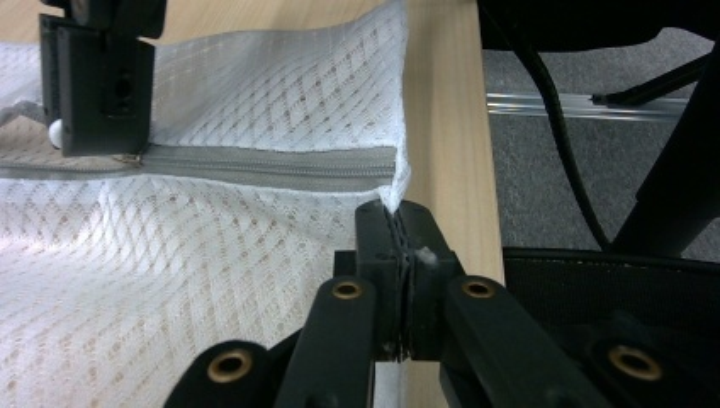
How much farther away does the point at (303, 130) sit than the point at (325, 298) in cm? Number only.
9.2
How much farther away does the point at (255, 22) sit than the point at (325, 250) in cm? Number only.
10.2
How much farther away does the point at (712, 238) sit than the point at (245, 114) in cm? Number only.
70.3
